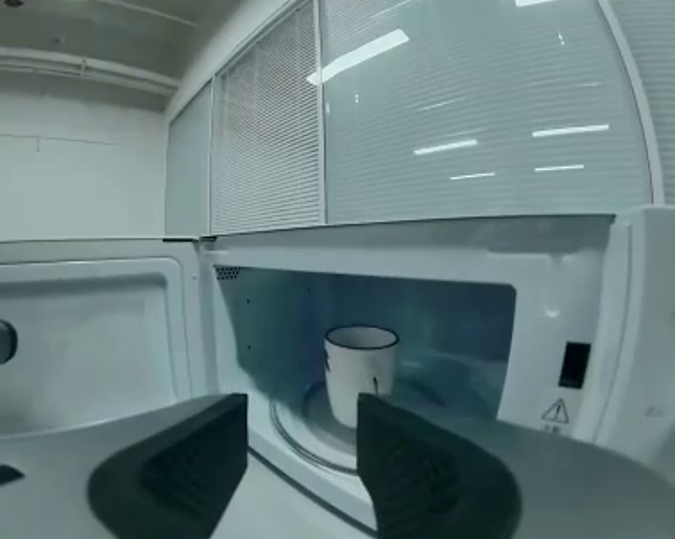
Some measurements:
Along the viewing direction, how far away is the surface at 385,201? Measure in m. Reply in plain English.
Answer: Maybe 0.93 m.
Looking at this photo, what's the depth of the white cup at 360,367? Measure in m. Reply in plain English.
Answer: It's 0.25 m away.
i need the depth for the surface at 90,215
Measure in m. Reply in plain English.
Answer: About 1.95 m from the camera.
Straight-line distance, the white cup at 360,367 to the surface at 156,51? Measure in m. Reply in plain English.
Answer: Looks like 3.53 m.
Depth estimate for the surface at 122,197, please. Measure in m. Reply in plain English.
Answer: The camera is 2.15 m from the surface at 122,197.
Is the surface at 244,142 more than 0.7 m from where the picture was taken?
Answer: Yes.
Give me the range from the camera to the surface at 281,97. Measure in m. Reply in plain English.
Answer: 1.22 m or so.
I want to know how far the surface at 217,99 is from the camera. Measure in m. Reply in plain English.
Answer: Somewhere near 1.63 m.
